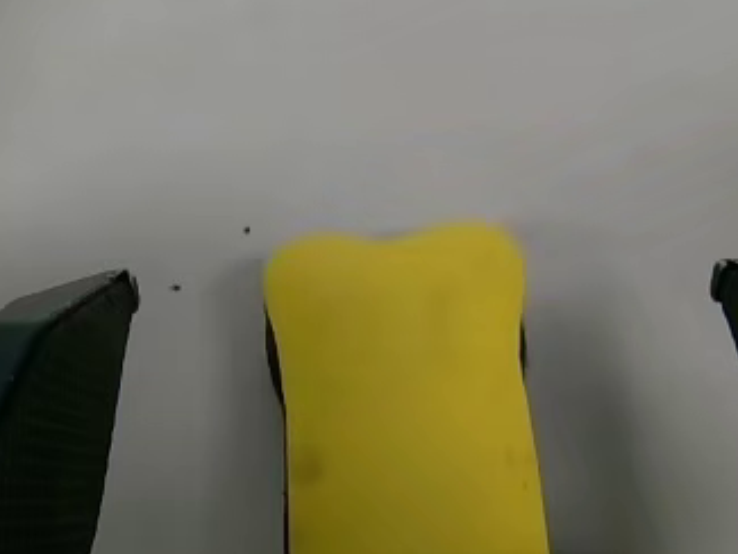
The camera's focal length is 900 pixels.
In this image, the depth of the surface at (591,346) is roughly 13.4 cm.
In this image, the depth of the eraser at (409,473) is roughly 10.9 cm.
In this image, the depth of the surface at (568,391) is roughly 13.2 cm.
